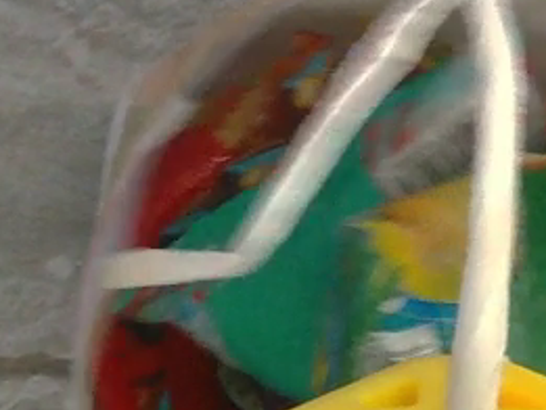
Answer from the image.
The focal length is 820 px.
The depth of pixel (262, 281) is 0.19 m.
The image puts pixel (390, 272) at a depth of 0.17 m.
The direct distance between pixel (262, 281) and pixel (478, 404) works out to 0.12 m.
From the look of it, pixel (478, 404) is 0.07 m from the camera.
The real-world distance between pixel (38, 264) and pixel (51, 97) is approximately 0.07 m.
